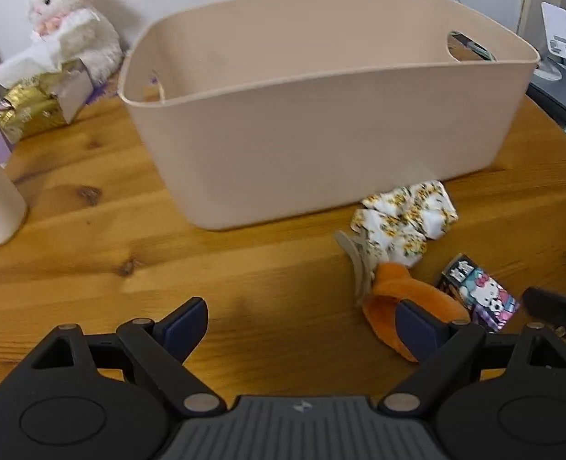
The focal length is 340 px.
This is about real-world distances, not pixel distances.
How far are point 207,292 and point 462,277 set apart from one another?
0.162 m

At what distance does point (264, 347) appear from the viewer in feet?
0.638

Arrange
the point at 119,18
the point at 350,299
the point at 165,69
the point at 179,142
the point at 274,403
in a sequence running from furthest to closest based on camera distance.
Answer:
1. the point at 119,18
2. the point at 165,69
3. the point at 350,299
4. the point at 179,142
5. the point at 274,403

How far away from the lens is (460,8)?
25.2 cm

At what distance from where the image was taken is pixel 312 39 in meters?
0.322

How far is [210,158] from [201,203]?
4.1cm

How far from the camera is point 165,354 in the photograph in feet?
0.261

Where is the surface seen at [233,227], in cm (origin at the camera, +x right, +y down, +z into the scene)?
(-3.5, -0.2, 24.2)

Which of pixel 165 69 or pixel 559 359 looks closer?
pixel 559 359

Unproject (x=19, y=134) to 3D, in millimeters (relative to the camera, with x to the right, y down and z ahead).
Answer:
(-396, -137, 383)

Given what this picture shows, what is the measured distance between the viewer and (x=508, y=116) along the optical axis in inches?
8.05

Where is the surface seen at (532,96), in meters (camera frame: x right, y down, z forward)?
(0.447, -0.239, 0.460)

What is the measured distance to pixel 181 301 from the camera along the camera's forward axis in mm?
218

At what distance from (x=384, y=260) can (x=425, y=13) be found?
28.4cm

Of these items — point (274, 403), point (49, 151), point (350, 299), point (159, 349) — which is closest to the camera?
point (274, 403)

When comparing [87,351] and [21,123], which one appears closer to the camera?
[87,351]

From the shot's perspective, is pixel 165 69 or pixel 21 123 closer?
pixel 165 69

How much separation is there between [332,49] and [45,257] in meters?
0.356

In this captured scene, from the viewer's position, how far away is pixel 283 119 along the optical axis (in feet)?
0.552

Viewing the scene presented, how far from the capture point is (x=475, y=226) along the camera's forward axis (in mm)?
232

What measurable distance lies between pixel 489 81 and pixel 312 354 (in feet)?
0.660

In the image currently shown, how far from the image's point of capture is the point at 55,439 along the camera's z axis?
4.3cm

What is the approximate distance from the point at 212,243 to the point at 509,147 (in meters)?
0.301
